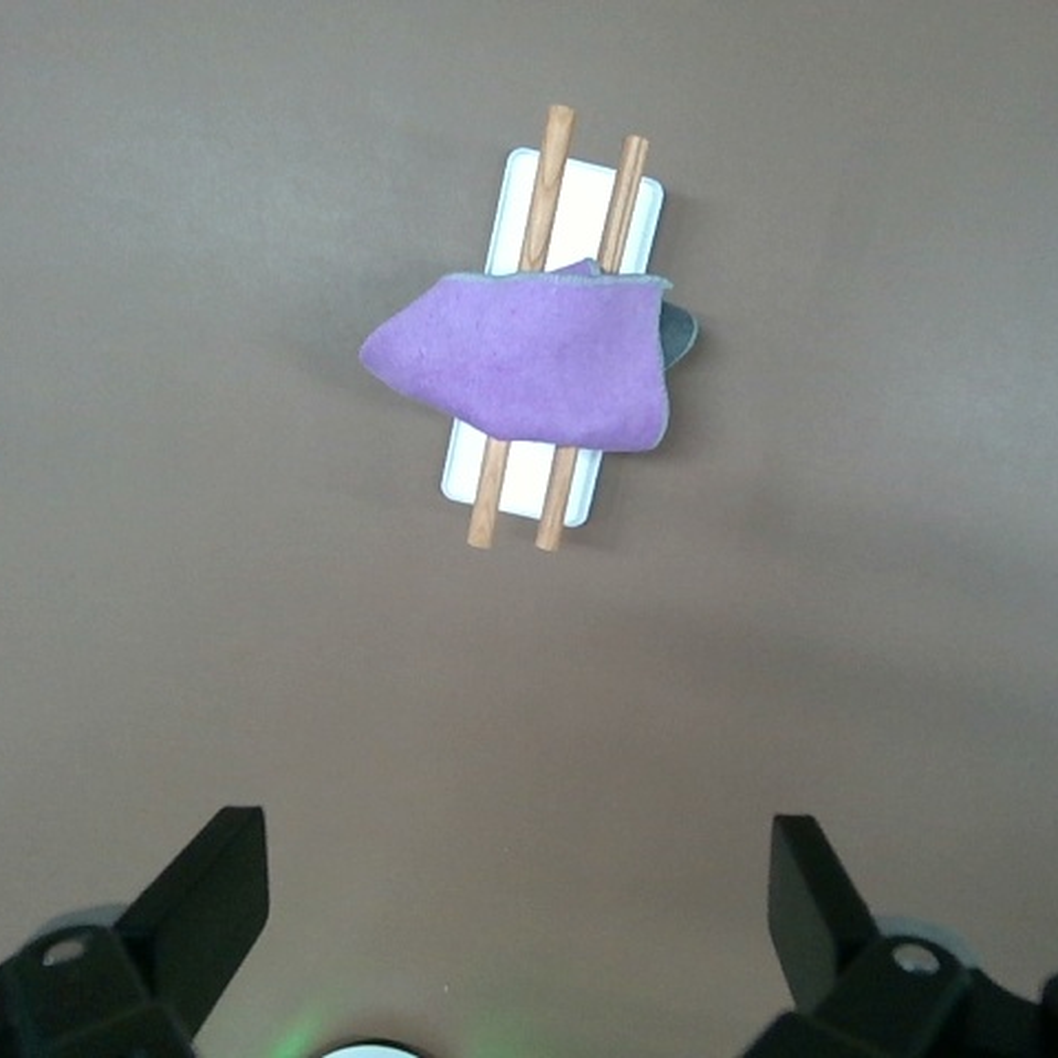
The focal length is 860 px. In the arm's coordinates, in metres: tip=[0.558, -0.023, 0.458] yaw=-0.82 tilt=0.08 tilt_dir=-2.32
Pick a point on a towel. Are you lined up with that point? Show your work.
Towel: at (536, 364)
Where the gripper would land: (555, 538)
Offset right in the image ~ -0.007 m
Offset up in the image ~ 0.104 m
Image right, in the arm's axes = (cos(yaw), sin(yaw)) = (cos(-0.82), sin(-0.82)) = (0.682, -0.731)
Image up, in the arm's axes = (-sin(yaw), cos(yaw)) = (0.731, 0.682)
Move = offset right * image right + offset up * image up = -0.007 * (0.682, -0.731) + 0.104 * (0.731, 0.682) = (0.071, 0.076) m
New position = tip + move = (0.558, -0.023) + (0.071, 0.076) = (0.629, 0.053) m
Length of the move = sqrt(0.071**2 + 0.076**2) = 0.104 m
Lined up (within 0.02 m)? 0.104 >= 0.02, so no
